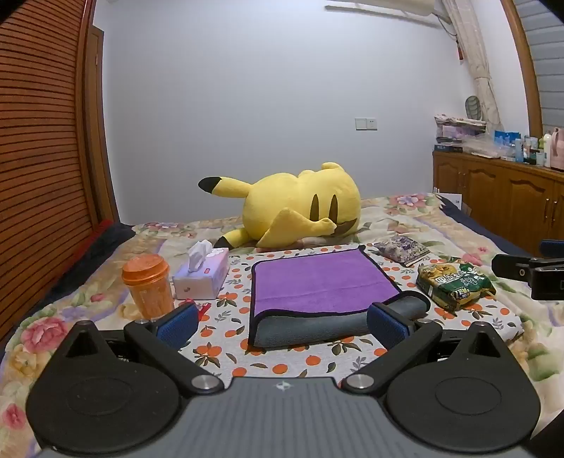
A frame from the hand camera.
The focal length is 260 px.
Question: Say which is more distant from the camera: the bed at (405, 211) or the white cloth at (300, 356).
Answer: The bed

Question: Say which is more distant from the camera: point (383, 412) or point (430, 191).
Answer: Point (430, 191)

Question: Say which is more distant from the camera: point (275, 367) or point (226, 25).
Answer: Point (226, 25)

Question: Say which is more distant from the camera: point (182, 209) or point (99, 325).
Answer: Point (182, 209)

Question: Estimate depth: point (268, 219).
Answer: 786 millimetres

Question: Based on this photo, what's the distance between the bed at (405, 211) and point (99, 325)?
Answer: 1159 millimetres

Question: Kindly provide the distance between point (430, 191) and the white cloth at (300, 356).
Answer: 2096 millimetres

